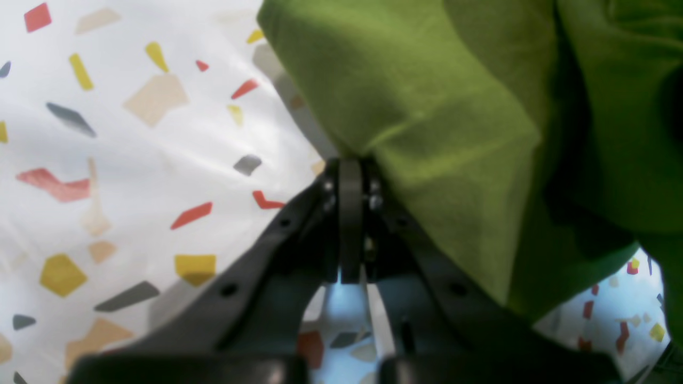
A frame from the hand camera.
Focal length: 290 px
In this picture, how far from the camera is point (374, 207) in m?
0.095 m
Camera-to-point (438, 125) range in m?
0.110 m
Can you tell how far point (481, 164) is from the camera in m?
0.112 m
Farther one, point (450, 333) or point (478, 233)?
Point (478, 233)
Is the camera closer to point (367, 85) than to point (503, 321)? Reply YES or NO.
NO
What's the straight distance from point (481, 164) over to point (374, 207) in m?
0.049 m
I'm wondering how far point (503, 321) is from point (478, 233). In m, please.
0.057 m
